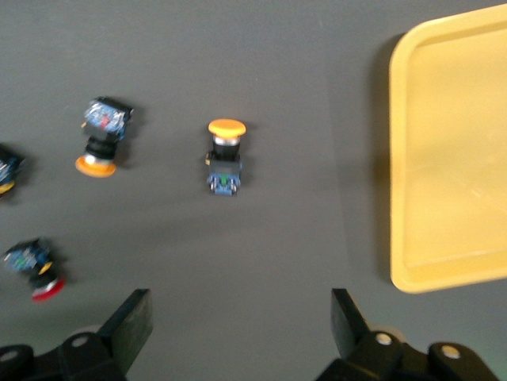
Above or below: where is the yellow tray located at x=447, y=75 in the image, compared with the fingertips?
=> Above.
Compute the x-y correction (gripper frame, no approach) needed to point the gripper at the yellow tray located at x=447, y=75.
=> Right by 21.3 cm and up by 16.2 cm.
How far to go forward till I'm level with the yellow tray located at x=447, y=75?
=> 17.1 cm.
